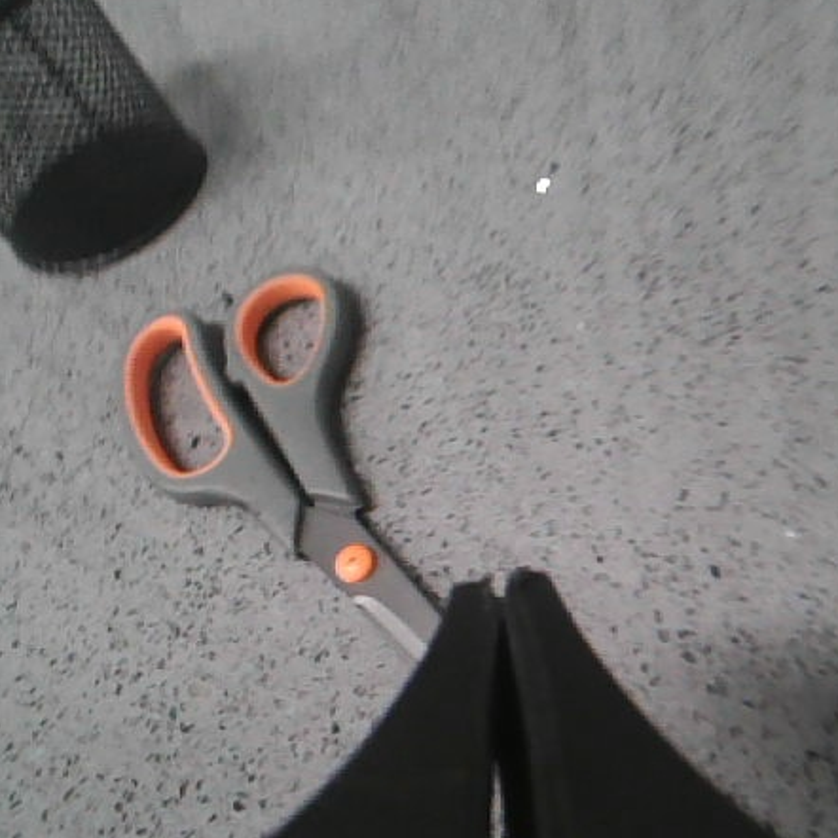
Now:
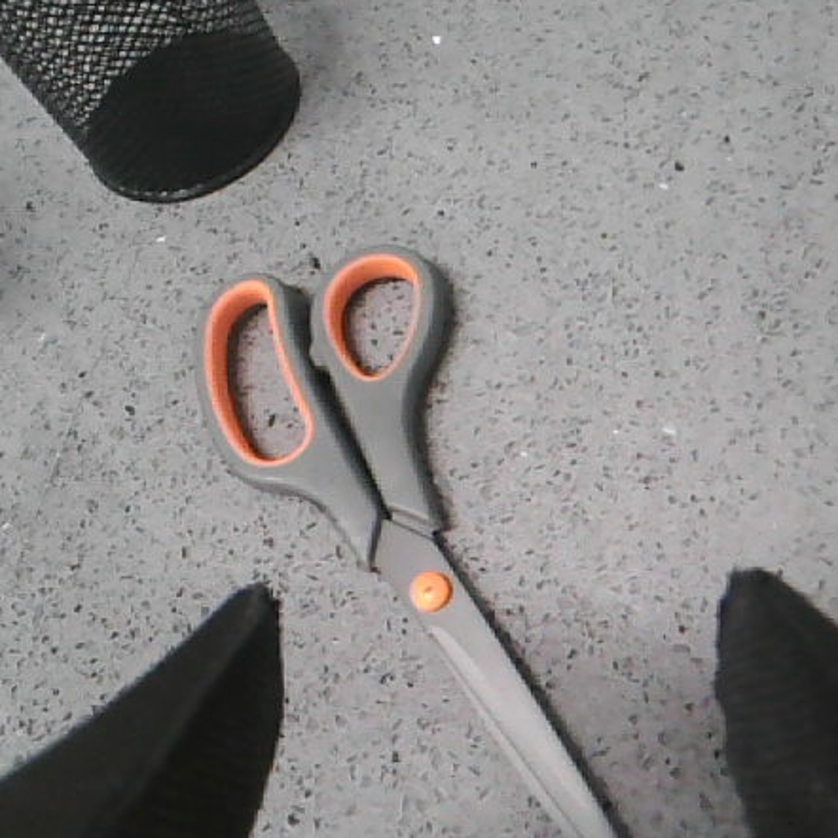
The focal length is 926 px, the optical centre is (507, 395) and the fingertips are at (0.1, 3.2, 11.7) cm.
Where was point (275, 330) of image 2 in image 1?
[190, 356]
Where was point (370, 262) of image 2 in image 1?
[277, 285]
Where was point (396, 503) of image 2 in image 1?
[316, 489]
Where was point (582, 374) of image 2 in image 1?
[485, 352]
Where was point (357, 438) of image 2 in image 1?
[274, 437]
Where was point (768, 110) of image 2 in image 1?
[629, 109]
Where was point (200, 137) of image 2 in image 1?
[111, 204]
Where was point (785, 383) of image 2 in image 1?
[670, 329]
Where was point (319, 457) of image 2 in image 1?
[239, 460]
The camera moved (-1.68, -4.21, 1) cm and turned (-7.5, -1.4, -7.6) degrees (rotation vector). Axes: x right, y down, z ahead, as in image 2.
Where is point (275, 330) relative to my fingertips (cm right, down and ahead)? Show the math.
Same point in image 1: (190, 356)
Lens distortion: small
With the camera's turn undone = (190, 356) rotated by (7.5, 1.4, 7.6) degrees = (226, 194)
Disparity in y = 194 - 330 = -136 px
Pixels from centre = 194 - 395 = -201 px
Depth = (focal length * move down - pixels from centre * move ahead) / disparity = (926 * (-4.21) - (-201) * 1) / (-136) = (-3898.46 - (-201)) / (-136) = -3697.46 / (-136) = 27.2 cm
Right of the camera = (x - centre x) * depth / focal length = (275 - 507) * 27.2 / 926 = -6.8 cm
Down from the camera = (y - centre y) * depth / focal length = (330 - 395) * 27.2 / 926 = -1.9 cm
From the fingertips = (right, down, depth) - fingertips = (-6.8, -1.9, 27.2) - (0.1, 3.2, 11.7) = (-6.9, -5.1, 15.5) cm
If I closed now, would that point be between the fingertips? no
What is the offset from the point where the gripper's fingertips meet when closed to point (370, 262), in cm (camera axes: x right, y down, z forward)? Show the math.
Same point in image 1: (277, 285)
Lens distortion: small
With the camera's turn undone = (277, 285) rotated by (7.5, 1.4, 7.6) degrees = (320, 132)
Disparity in y = 132 - 262 = -130 px
Pixels from centre = 132 - 395 = -263 px
Depth = (focal length * move down - pixels from centre * move ahead) / disparity = (926 * (-4.21) - (-263) * 1) / (-130) = (-3898.46 - (-263)) / (-130) = -3635.46 / (-130) = 28.0 cm
Right of the camera = (x - centre x) * depth / focal length = (370 - 507) * 28.0 / 926 = -4.1 cm
Down from the camera = (y - centre y) * depth / focal length = (262 - 395) * 28.0 / 926 = -4.0 cm
From the fingertips = (right, down, depth) - fingertips = (-4.1, -4.0, 28.0) - (0.1, 3.2, 11.7) = (-4.2, -7.2, 16.3) cm
If I closed now, would that point be between the fingertips? no
